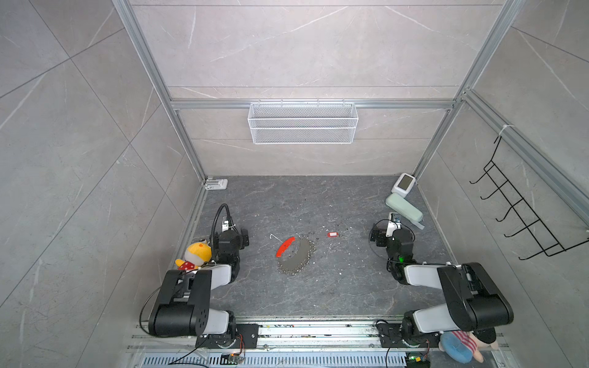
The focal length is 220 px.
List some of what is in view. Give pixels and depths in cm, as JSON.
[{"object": "aluminium base rail", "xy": [302, 344], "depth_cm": 74.1}, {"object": "white corner bracket", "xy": [211, 184], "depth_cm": 117.7}, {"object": "white digital timer", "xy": [403, 185], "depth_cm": 114.2}]
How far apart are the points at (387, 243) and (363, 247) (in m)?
0.168
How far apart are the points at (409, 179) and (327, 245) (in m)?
0.578
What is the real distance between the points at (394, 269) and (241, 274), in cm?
56.6
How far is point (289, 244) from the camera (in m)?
0.968
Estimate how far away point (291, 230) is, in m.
1.021
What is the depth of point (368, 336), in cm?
76.4
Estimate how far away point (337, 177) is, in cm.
123.4
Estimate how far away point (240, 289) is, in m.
0.853
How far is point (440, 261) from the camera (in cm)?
92.7
